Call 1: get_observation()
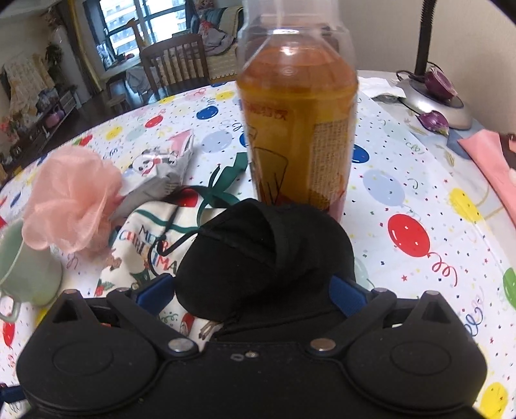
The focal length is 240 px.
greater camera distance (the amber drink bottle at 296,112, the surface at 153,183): The surface at 153,183.
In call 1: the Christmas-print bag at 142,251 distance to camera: 18.2cm.
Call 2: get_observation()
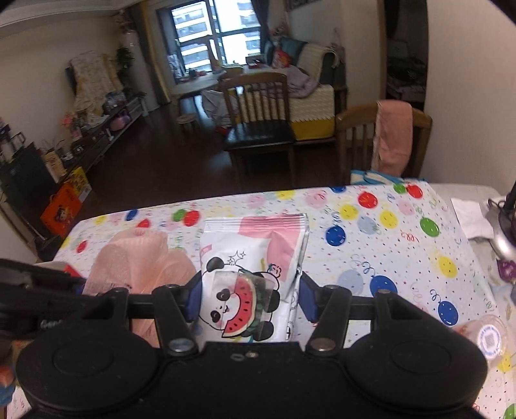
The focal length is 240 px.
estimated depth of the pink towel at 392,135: 77.9cm.
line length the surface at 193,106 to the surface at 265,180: 251.9cm.
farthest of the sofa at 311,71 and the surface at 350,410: The sofa at 311,71.
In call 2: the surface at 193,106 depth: 336.4cm.
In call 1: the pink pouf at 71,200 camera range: 16.6cm.
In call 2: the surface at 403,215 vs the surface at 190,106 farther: The surface at 190,106.
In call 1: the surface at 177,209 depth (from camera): 22.4cm.
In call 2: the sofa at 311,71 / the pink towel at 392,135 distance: 116.1cm.
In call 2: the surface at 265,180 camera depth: 166.1cm.
